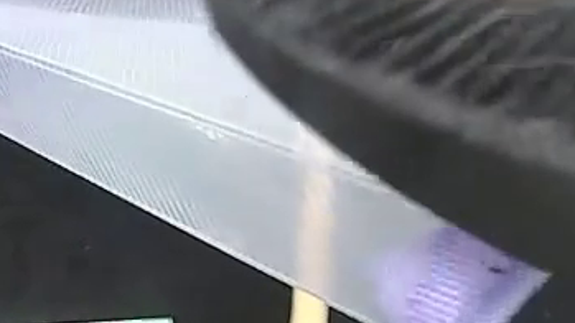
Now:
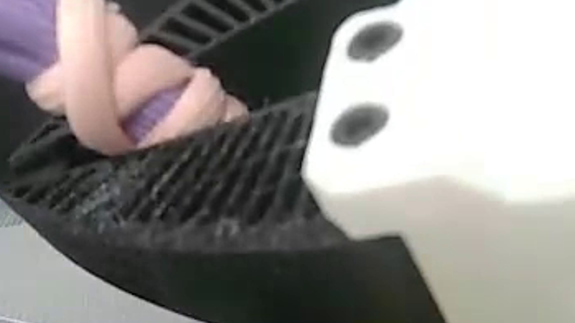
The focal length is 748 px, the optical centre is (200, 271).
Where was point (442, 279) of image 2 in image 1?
out of view
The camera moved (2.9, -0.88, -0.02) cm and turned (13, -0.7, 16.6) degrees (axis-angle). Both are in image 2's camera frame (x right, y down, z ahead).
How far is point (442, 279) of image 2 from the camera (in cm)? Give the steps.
Same point in image 1: out of view, so can't triangulate
Depth ~ 6.5 cm
